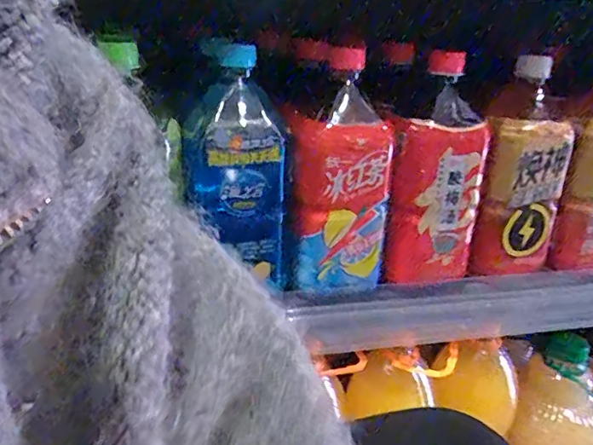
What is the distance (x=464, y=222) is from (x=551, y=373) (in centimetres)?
22.0

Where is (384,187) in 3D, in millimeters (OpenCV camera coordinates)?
(76, -30, 453)

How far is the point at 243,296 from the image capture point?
0.781 feet

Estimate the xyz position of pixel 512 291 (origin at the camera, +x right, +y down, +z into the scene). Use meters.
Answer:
(0.212, 0.067, 0.517)

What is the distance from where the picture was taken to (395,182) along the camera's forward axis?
462mm

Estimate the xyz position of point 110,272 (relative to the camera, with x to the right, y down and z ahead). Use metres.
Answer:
(-0.066, 0.018, 0.186)

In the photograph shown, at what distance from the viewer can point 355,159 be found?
432 millimetres

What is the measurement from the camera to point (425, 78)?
47.0 cm

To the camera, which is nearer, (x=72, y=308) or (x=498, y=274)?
(x=72, y=308)

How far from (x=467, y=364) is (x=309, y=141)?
28.3 centimetres

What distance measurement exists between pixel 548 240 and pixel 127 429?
468 millimetres

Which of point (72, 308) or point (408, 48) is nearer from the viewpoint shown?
point (72, 308)

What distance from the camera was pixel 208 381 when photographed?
0.209 m

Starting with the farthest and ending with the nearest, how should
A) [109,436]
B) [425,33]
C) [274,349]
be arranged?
[425,33] → [274,349] → [109,436]

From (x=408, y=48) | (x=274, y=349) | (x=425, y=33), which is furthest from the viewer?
(x=408, y=48)

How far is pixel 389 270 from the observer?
0.483 m

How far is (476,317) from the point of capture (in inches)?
20.12

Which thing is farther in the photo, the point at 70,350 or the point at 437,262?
the point at 437,262

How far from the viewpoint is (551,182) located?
0.491m

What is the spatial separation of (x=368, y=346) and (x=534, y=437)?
241mm

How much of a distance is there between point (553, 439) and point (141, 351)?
1.829 feet

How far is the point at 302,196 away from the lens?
447mm

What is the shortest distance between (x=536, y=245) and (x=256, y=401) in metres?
0.396
